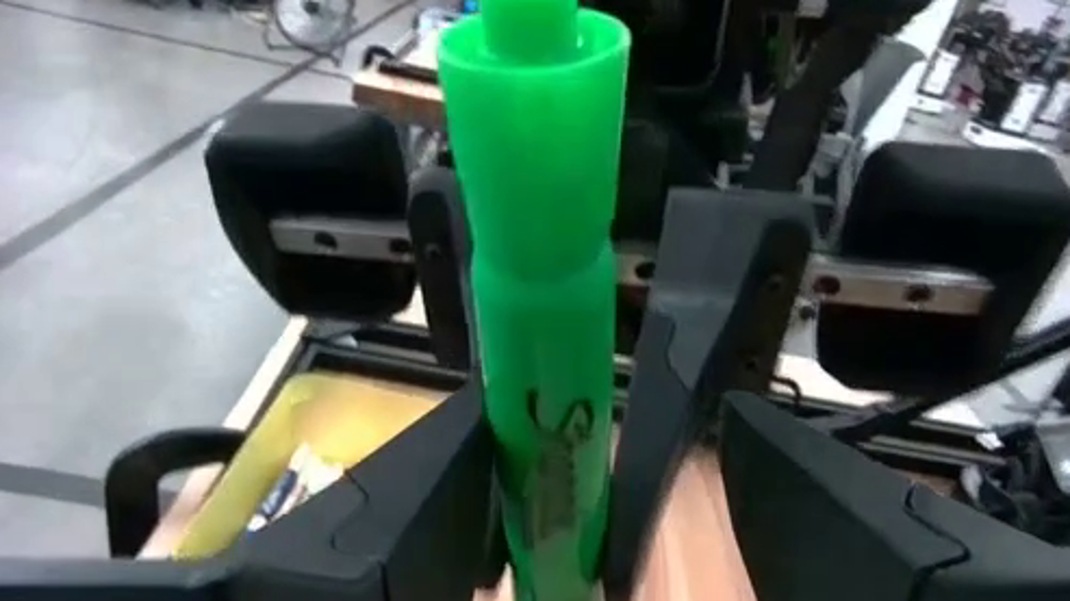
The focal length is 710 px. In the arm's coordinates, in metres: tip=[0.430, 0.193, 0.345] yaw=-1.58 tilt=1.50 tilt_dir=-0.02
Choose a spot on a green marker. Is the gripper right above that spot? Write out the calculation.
Green marker: at (535, 55)
Where the gripper would land: (601, 510)
Error right in the picture ≈ -0.020 m
Error up in the picture ≈ -0.025 m (as if seen from straight overhead; perspective puts the point's pixel above the landing spot)
Picture right, in the arm's axes = (cos(yaw), sin(yaw)) = (cos(-1.58), sin(-1.58)) = (-0.009, -1.000)
Picture up, in the arm's axes = (-sin(yaw), cos(yaw)) = (1.000, -0.009)
Move = error right × picture right + error up × picture up = -0.020 × (-0.009, -1.000) + (-0.025) × (1.000, -0.009) = (-0.025, 0.020) m
New position = tip + move = (0.430, 0.193) + (-0.025, 0.020) = (0.405, 0.213) m
Length of the move = √((-0.025)² + 0.020²) = 0.032 m
Lined up (within 0.02 m)? 0.032 ≥ 0.02, so no
